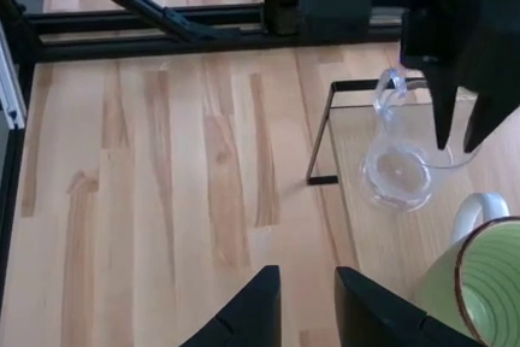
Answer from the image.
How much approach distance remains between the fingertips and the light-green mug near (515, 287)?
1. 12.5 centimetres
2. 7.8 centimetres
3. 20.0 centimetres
1
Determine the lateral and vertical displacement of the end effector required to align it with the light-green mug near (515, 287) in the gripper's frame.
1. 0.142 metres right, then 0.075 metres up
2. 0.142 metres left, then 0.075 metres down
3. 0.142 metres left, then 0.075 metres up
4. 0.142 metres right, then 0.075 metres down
4
